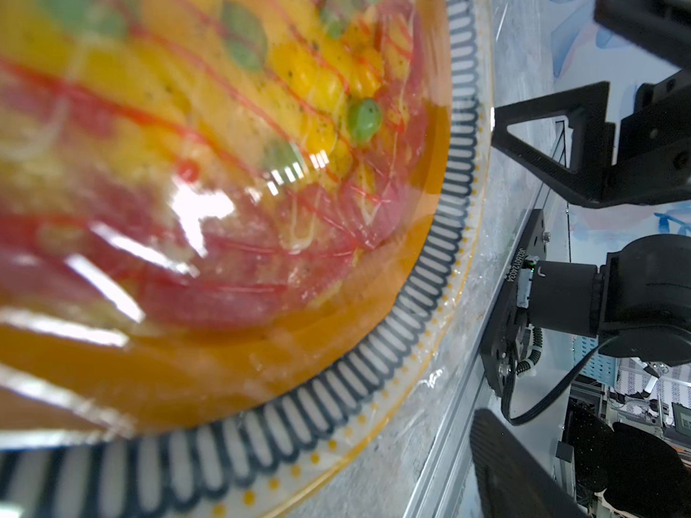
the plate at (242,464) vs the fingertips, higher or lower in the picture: lower
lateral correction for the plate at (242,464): left
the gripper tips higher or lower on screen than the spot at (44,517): higher
